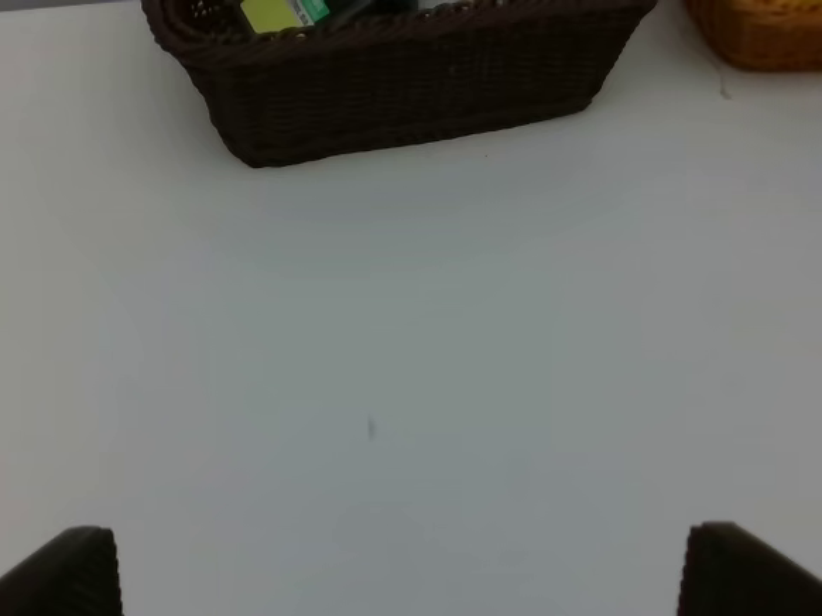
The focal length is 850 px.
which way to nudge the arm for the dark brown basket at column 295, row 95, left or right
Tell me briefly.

Left.

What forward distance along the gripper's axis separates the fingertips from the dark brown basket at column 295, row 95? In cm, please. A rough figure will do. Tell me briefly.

Something like 39 centimetres.

